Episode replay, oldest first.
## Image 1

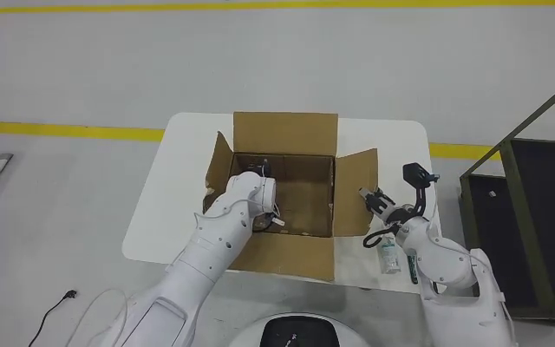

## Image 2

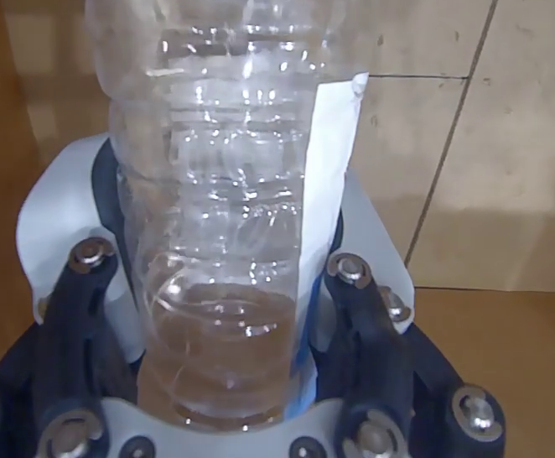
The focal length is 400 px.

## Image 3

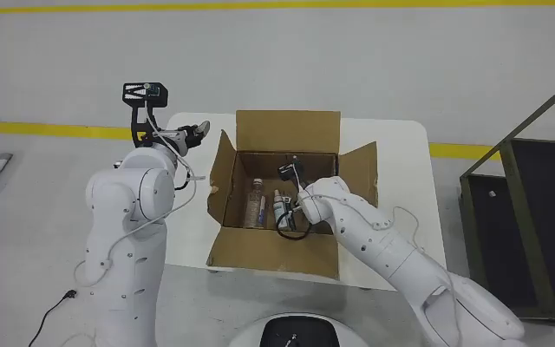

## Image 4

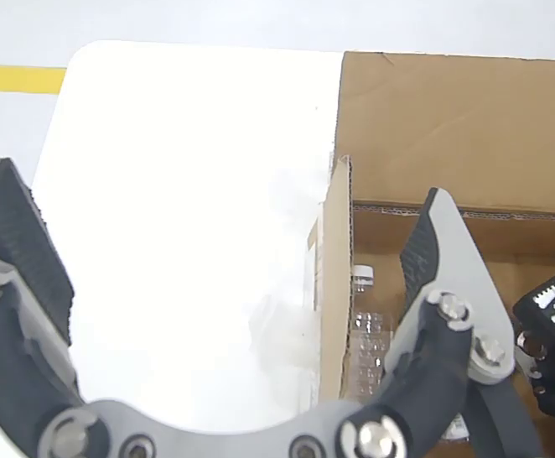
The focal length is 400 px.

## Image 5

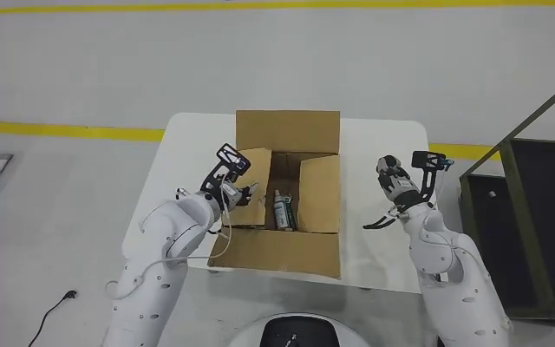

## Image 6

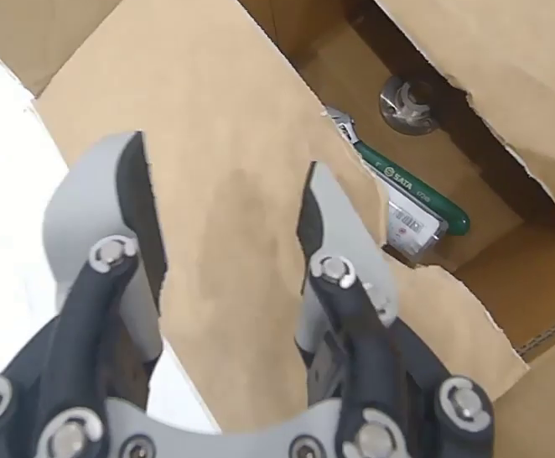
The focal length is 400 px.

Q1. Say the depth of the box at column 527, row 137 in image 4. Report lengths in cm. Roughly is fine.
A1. 32

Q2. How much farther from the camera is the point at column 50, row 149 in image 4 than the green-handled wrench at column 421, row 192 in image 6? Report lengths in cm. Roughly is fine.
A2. 18

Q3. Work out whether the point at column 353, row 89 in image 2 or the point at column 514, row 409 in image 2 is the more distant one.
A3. point at column 514, row 409 in image 2

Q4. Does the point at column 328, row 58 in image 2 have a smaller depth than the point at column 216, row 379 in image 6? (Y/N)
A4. Y.

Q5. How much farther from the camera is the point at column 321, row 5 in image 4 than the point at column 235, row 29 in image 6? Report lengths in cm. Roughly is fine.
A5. 112

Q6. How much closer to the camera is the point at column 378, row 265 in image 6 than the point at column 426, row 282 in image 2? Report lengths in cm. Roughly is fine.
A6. 11

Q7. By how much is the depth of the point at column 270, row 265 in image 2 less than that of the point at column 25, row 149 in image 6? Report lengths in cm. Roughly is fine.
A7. 28

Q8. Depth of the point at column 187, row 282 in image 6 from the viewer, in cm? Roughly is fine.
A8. 19

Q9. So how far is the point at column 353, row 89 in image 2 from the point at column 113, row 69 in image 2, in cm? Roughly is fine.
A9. 5

